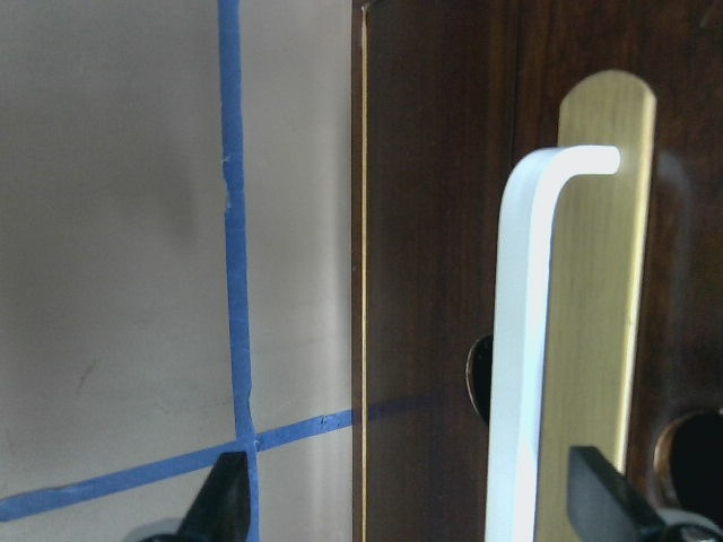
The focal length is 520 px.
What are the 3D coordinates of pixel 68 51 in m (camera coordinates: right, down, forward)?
(-0.119, -0.089, 0.209)

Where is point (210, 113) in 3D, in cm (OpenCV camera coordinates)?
(-7.1, -7.3, 24.1)

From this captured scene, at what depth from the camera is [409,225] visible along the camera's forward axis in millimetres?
240

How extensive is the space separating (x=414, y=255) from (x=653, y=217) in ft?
0.377

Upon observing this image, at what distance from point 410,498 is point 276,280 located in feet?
0.420

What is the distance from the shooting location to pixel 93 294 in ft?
0.743

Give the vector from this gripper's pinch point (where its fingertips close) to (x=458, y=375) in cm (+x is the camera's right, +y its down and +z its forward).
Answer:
(2.7, -1.4, 6.0)

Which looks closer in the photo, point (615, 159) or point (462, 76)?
point (615, 159)

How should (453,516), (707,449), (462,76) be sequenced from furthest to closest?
(453,516), (462,76), (707,449)

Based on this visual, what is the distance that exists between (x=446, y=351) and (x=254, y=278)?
0.337 feet

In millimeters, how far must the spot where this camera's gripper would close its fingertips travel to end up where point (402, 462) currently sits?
110

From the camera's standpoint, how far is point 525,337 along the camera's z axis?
0.458ft

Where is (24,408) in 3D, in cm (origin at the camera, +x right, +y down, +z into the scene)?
(-14.3, 5.7, 21.9)

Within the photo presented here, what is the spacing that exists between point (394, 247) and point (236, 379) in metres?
0.104

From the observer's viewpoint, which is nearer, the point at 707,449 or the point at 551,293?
the point at 707,449

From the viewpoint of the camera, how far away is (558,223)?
16.0 cm

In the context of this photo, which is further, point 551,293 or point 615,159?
point 551,293

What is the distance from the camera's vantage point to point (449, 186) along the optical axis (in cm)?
21.4

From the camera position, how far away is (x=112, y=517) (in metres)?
0.244

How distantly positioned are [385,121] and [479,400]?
0.440 feet

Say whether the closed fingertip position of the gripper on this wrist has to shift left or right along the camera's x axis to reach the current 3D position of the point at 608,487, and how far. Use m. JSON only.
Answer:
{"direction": "right", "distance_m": 0.044}

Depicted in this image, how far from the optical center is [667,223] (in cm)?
13.6

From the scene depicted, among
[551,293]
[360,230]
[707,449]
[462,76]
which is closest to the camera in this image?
[707,449]

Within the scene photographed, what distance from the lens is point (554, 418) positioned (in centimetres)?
16.7

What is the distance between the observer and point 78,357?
22.7 cm

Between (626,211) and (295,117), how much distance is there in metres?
0.171

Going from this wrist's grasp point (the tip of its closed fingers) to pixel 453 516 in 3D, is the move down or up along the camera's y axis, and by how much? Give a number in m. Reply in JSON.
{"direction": "down", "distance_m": 0.050}
